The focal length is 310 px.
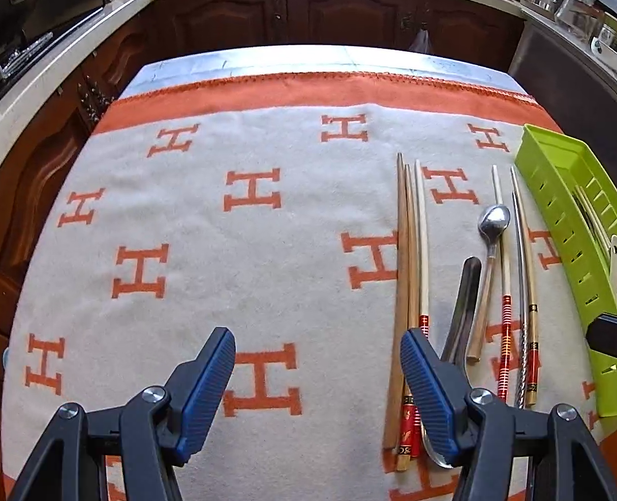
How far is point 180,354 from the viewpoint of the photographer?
17.9 centimetres

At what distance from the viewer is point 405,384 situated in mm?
168

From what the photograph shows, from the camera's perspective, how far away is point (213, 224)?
23.2 cm

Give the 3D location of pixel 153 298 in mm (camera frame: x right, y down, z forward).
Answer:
(-108, 33, 198)

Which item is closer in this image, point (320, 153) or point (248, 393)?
point (248, 393)

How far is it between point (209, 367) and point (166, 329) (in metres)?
0.116

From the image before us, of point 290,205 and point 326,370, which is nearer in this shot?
point 326,370

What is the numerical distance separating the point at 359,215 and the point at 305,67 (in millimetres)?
268

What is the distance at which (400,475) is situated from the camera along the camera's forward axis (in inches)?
5.55

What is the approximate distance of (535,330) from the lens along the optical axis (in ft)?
0.593

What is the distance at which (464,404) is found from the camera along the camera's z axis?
0.070 meters

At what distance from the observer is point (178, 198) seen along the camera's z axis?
0.806 feet

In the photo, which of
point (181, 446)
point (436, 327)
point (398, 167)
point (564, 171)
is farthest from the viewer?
point (564, 171)

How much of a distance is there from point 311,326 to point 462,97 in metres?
0.365

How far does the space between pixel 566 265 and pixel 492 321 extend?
11.0 cm

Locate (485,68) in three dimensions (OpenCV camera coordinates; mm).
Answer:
(324, -338, 438)

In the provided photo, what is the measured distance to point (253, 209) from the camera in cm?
23.9

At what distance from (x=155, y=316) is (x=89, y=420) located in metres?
0.135

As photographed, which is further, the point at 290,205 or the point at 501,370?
the point at 290,205

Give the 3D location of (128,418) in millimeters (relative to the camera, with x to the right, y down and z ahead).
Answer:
(-46, 42, 62)

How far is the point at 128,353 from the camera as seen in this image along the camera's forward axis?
176mm

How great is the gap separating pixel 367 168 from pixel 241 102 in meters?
0.168

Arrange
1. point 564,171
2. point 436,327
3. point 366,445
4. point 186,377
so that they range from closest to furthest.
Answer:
point 186,377 < point 366,445 < point 436,327 < point 564,171
